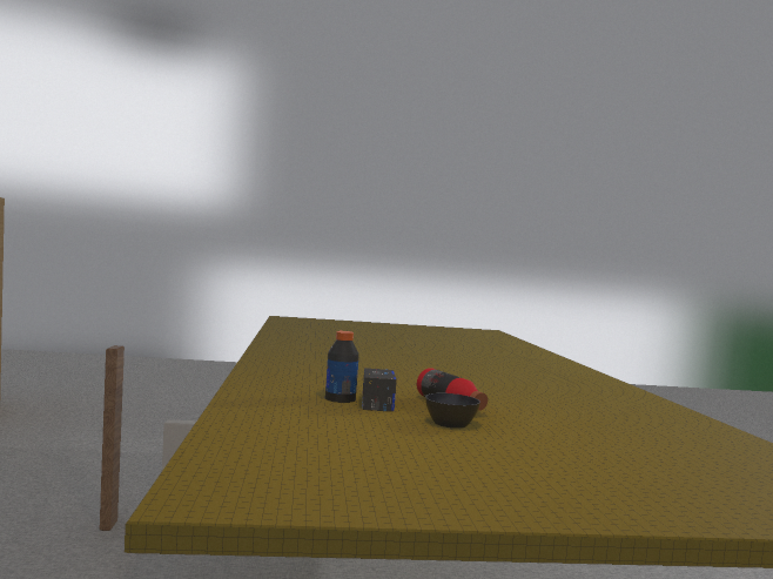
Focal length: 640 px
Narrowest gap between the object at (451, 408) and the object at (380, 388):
0.059 meters
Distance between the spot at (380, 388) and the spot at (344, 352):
0.090 meters
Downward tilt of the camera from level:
3 deg
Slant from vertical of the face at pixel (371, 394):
0 deg
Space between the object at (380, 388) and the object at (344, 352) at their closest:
0.011 meters
